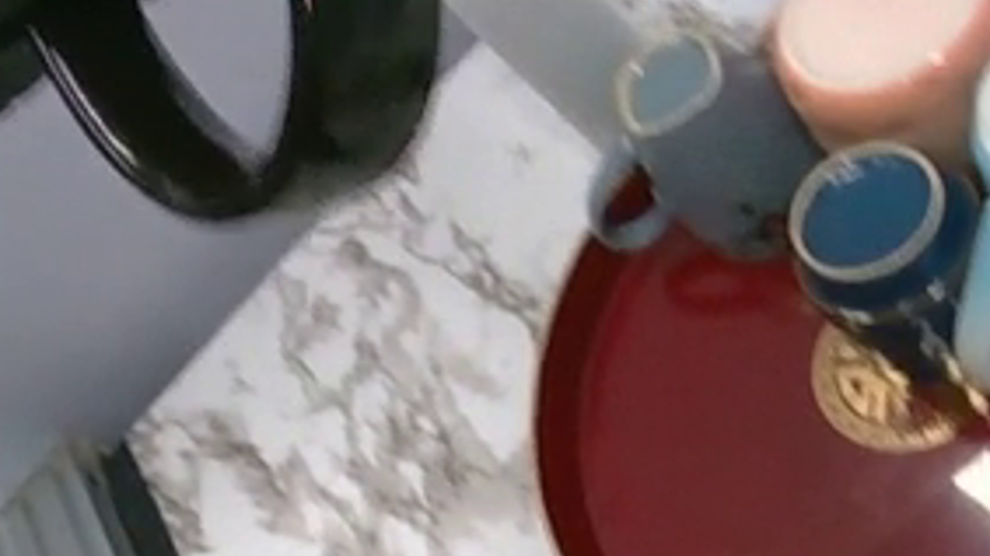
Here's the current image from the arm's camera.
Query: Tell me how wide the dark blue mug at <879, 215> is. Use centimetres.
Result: ~5.6 cm
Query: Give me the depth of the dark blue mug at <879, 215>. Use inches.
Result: ~17.7 in
